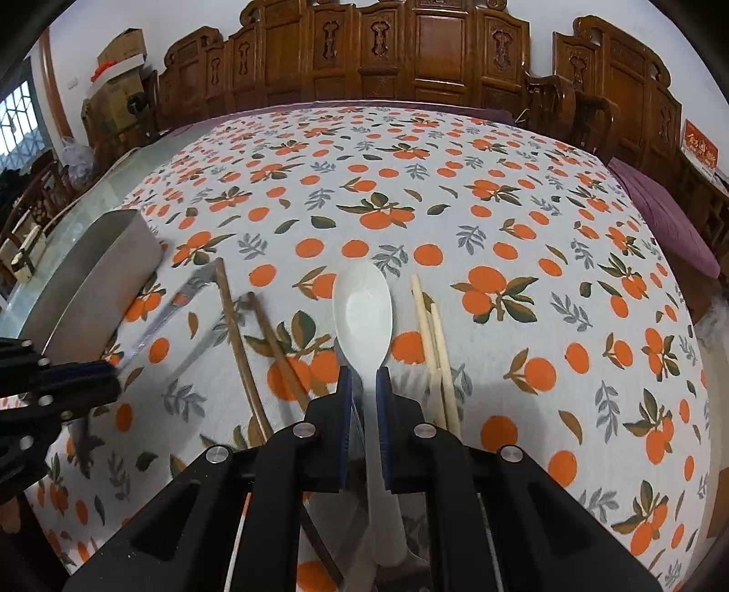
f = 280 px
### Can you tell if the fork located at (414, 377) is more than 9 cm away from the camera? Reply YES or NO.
YES

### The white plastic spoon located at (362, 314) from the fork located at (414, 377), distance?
4.7 cm

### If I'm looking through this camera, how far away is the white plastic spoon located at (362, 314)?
16.1 cm

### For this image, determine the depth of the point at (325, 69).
87.9 cm

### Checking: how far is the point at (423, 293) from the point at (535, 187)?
21.5 cm

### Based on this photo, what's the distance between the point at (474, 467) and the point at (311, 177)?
29.4 cm

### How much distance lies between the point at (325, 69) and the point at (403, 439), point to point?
134.6 cm

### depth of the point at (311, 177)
27.6 cm

